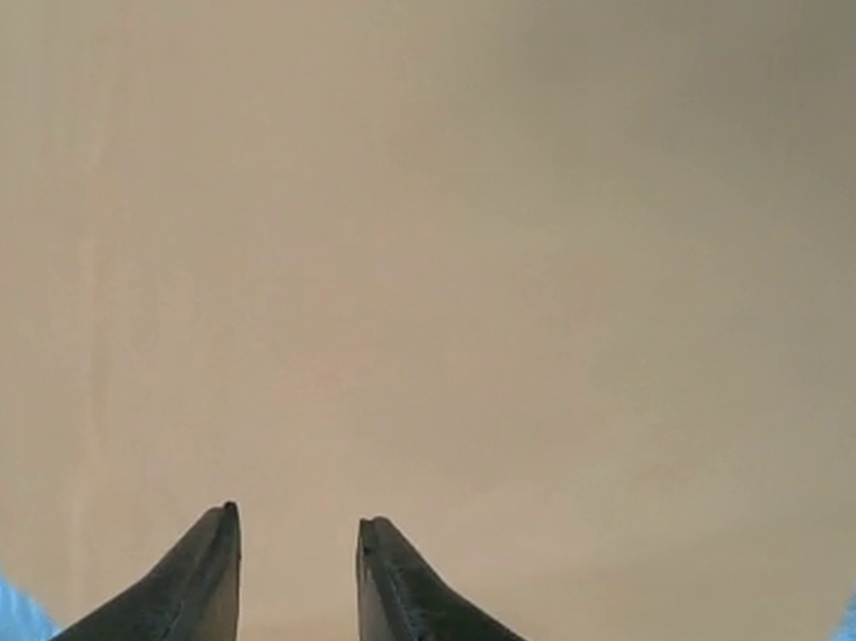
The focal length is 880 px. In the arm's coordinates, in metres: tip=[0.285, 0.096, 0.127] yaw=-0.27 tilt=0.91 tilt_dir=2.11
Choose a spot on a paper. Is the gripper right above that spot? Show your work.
Paper: pixel (369, 222)
Where the gripper would land: (597, 402)
Offset right in the image ≈ -0.075 m
Offset up in the image ≈ 0.042 m
Image right, in the arm's axes = (cos(yaw), sin(yaw)) = (cos(-0.27), sin(-0.27)) = (0.964, -0.267)
Image up, in the arm's axes = (-sin(yaw), cos(yaw)) = (0.267, 0.964)
Move = offset right * image right + offset up * image up = -0.075 * (0.964, -0.267) + 0.042 * (0.267, 0.964) = (-0.061, 0.061) m
New position = tip + move = (0.285, 0.096) + (-0.061, 0.061) = (0.224, 0.157) m
Distance to move = sqrt((-0.061)^2 + 0.061^2) = 0.086 m
Lined up (within 0.02 m)? 0.086 >= 0.02, so no
